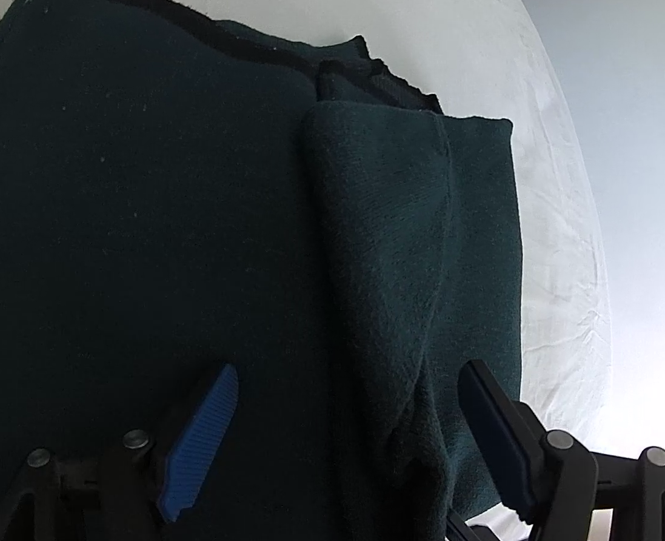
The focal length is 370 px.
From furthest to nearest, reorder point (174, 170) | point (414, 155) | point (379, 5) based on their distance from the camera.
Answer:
point (379, 5), point (414, 155), point (174, 170)

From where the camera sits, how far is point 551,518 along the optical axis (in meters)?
0.045

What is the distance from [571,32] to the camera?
1.362m

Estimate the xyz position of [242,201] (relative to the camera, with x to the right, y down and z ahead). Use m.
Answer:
(-0.034, -0.026, 0.137)

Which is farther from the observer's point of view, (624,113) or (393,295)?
(624,113)

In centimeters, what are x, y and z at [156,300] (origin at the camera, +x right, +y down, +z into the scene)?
(-5.7, 1.0, 11.2)

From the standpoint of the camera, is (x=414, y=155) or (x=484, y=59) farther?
(x=484, y=59)

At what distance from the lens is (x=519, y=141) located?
42.1cm

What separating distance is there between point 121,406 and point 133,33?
0.458 feet

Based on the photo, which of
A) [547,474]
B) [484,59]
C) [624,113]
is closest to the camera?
[547,474]

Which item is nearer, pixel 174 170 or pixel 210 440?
pixel 210 440

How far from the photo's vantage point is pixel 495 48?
0.467 metres

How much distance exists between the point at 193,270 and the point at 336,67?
0.140 m

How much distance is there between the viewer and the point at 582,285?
509 mm

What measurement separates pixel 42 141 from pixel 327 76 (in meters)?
0.143

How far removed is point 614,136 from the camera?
1.216 meters

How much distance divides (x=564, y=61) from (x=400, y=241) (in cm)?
199.3

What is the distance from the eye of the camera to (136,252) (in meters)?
0.111

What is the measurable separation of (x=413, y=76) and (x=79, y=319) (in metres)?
0.289

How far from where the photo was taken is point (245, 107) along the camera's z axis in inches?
5.69

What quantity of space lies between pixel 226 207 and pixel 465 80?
1.102 ft

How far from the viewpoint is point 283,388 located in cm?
12.7

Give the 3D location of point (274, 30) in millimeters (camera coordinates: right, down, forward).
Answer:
(-36, -142, 188)
